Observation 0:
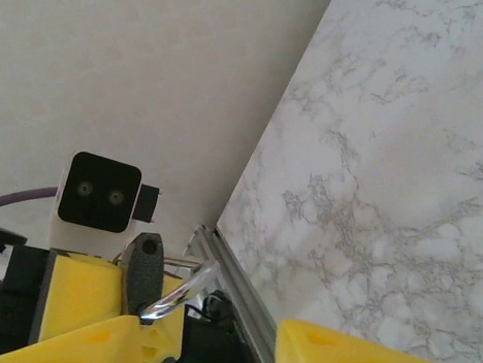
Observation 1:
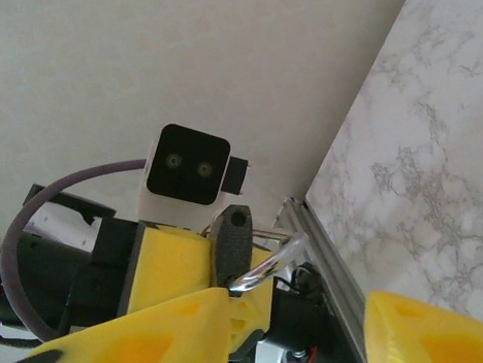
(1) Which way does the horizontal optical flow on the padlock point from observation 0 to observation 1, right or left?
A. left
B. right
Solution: B. right
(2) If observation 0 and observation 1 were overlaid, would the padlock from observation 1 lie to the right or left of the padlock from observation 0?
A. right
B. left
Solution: A. right
